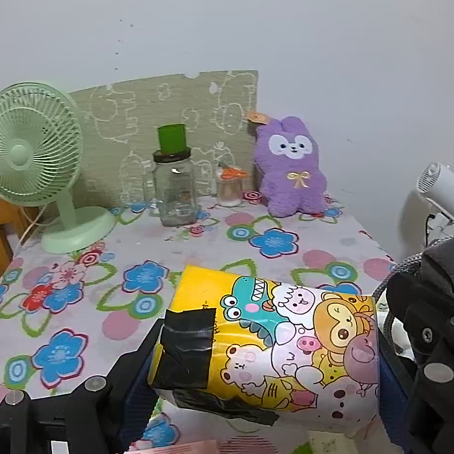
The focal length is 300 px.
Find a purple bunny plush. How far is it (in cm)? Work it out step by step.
Location: (291, 171)
Edge pixels: (258, 173), (319, 163)
Size in pixels = sqrt((319 - 258)**2 + (173 - 163)**2) = 62 px
Physical size ~ 12.7 cm
Distance = focal length * physical size / size in pixels = 300 * 12.7 / 62 = 61.5 cm
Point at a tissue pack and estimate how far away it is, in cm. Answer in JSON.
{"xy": [275, 343], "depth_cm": 9.3}
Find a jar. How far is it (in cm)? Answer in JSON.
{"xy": [176, 191], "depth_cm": 52.8}
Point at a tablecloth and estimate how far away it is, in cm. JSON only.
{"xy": [114, 294], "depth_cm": 39.6}
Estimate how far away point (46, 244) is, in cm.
49.2
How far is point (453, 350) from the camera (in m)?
0.065
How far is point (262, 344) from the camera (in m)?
0.093
